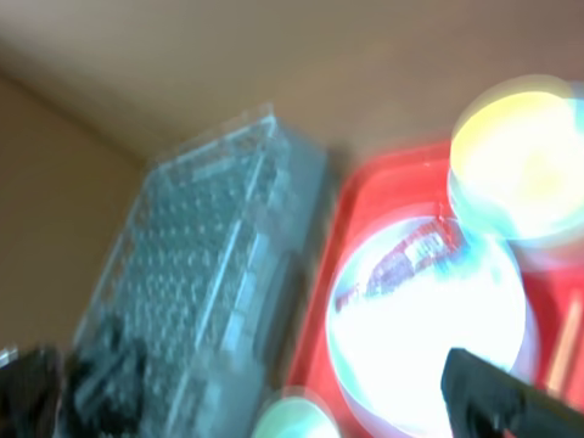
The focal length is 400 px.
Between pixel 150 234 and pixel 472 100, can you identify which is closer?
pixel 472 100

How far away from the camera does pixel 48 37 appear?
716 mm

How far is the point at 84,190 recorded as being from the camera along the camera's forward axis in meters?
0.89

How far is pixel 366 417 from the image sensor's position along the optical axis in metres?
0.37

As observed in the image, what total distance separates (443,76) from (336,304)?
1.061 feet

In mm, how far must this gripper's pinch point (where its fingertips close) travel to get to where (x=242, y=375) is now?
394

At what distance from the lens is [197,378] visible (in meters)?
0.43

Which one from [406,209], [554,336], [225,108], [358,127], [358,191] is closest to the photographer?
[554,336]

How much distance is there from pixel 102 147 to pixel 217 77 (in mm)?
402

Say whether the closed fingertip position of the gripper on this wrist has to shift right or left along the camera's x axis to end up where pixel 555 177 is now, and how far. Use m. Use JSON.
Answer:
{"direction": "right", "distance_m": 0.176}

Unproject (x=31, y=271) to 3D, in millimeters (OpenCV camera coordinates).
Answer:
(-556, 113, 787)

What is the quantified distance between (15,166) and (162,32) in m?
0.46

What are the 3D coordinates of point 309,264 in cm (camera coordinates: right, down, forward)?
(2.2, 6.0, 52.8)

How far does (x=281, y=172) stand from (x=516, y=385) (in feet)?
1.53

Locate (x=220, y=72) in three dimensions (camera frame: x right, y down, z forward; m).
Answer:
(-0.130, -0.267, 0.707)

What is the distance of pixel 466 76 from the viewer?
0.49 metres

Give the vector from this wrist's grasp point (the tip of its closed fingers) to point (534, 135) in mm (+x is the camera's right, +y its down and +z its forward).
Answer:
(175, -92, 192)

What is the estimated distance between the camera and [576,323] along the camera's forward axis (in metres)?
0.30

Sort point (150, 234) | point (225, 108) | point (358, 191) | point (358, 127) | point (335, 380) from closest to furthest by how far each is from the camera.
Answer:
point (335, 380)
point (358, 191)
point (358, 127)
point (225, 108)
point (150, 234)

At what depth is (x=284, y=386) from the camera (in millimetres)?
465

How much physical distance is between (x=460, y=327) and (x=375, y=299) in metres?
0.10

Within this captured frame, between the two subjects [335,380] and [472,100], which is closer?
[335,380]

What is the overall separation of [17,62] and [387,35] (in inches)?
30.41

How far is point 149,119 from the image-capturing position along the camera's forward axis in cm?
86.2

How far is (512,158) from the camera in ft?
0.96

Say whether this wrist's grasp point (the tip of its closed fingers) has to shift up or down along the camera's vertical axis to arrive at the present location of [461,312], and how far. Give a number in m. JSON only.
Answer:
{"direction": "down", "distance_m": 0.046}

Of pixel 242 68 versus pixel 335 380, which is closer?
pixel 335 380
